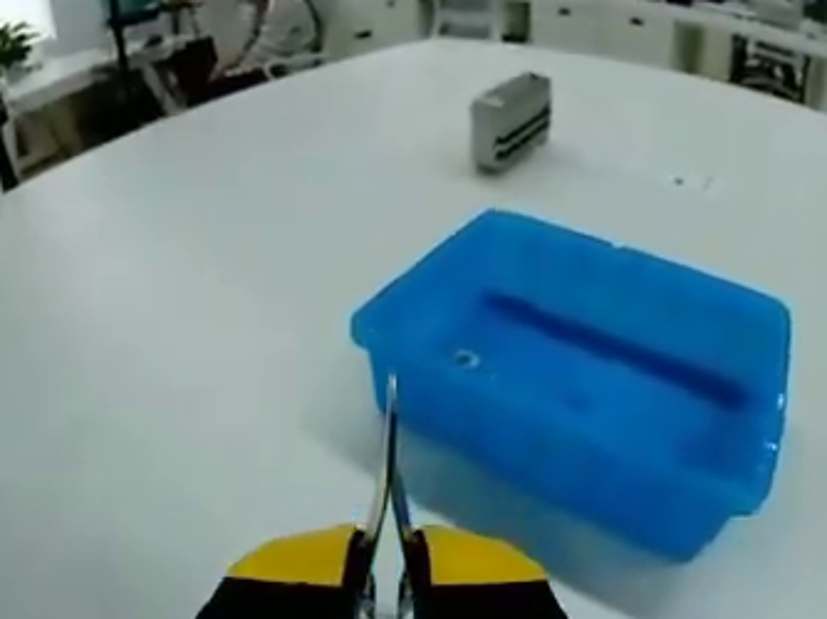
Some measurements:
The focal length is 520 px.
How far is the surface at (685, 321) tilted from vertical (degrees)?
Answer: around 8 deg
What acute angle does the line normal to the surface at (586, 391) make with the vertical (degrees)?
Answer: around 1 deg
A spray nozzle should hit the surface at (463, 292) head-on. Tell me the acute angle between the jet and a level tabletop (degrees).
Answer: around 7 deg
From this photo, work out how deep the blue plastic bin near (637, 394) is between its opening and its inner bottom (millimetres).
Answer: around 51 mm
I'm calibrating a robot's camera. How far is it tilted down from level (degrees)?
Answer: around 38 deg
